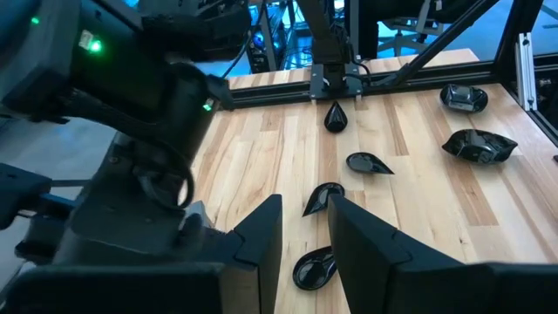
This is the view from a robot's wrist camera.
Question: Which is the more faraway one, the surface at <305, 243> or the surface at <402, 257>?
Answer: The surface at <305, 243>.

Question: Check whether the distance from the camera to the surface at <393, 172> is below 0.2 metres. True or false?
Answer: False.

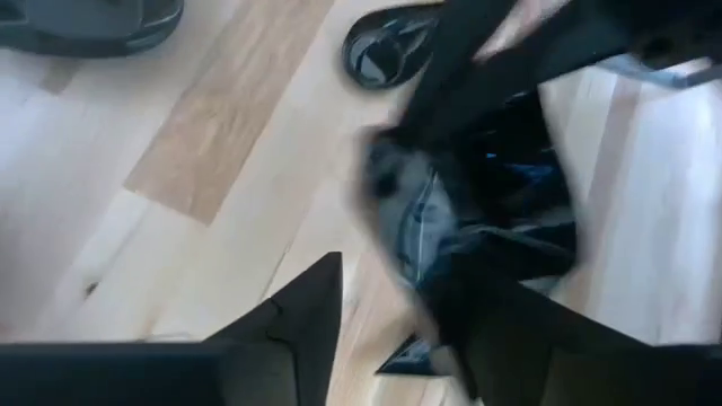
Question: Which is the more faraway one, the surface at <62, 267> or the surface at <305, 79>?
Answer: The surface at <305, 79>.

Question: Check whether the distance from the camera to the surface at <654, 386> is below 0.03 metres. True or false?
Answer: False.

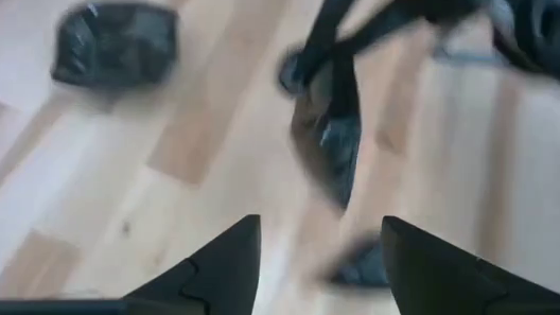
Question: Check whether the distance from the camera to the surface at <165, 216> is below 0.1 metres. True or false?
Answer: False.

